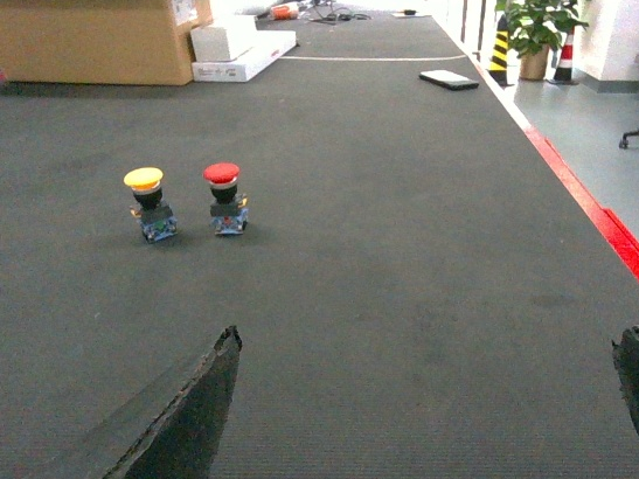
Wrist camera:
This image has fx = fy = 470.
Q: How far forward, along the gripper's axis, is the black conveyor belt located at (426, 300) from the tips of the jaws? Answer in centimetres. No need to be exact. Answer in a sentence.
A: The approach-axis offset between the TCP and the black conveyor belt located at (426, 300) is 29 centimetres.
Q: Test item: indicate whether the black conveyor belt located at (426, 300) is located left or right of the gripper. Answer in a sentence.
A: To reach the black conveyor belt located at (426, 300), the hand has to go right.
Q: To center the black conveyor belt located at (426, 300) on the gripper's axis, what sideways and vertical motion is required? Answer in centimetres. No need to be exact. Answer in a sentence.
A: The alignment correction needed for the black conveyor belt located at (426, 300) in the end effector's frame is 3 centimetres right and 22 centimetres down.
